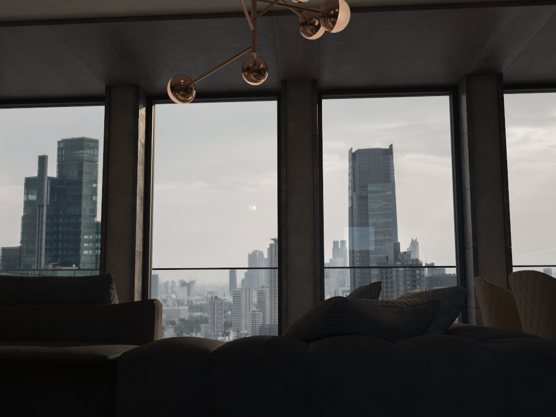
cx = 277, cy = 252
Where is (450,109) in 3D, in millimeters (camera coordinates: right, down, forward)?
(1888, -1567, 5252)

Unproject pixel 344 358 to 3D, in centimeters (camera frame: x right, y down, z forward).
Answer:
(14, 23, 103)

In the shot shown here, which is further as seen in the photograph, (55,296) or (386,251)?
(386,251)

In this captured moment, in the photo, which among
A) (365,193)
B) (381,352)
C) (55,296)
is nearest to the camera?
(381,352)

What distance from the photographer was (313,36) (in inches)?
123

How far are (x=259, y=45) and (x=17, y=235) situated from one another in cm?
341

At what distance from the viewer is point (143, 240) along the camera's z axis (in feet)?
17.2

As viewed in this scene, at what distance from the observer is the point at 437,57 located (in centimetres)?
463

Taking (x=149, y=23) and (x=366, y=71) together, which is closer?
(x=149, y=23)

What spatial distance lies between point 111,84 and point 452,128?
3722 mm

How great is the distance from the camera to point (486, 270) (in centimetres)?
480

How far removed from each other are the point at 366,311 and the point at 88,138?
5.09 meters

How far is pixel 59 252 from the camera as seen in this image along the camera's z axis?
5366mm

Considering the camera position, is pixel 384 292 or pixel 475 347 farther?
pixel 384 292

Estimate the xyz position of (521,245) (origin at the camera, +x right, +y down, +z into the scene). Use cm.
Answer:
(257, -7, 506)

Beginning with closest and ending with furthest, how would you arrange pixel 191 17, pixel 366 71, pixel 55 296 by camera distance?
pixel 55 296
pixel 191 17
pixel 366 71

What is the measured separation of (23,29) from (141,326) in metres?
3.97

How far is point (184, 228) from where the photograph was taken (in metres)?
5.30

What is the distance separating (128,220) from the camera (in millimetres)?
5077

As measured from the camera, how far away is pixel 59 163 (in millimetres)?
5468

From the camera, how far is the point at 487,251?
4817 millimetres

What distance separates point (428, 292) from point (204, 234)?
12.8 ft

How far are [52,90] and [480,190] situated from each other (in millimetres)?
4737
